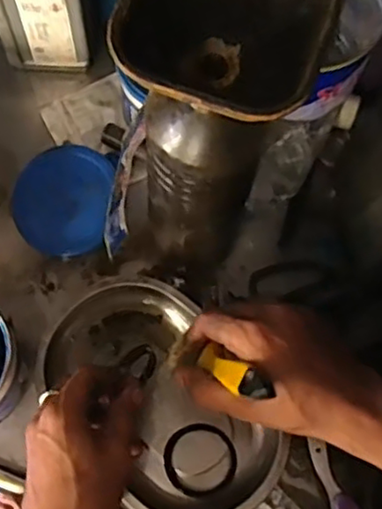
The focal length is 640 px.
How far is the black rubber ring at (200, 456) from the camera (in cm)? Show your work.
Edges: (198, 422), (198, 498)
Real span ≈ 6.3 cm
Apparent span = 498 - 422 = 76 px
Depth = focal length * real span / apparent span = 640 * 6.3 / 76 = 53.1 cm
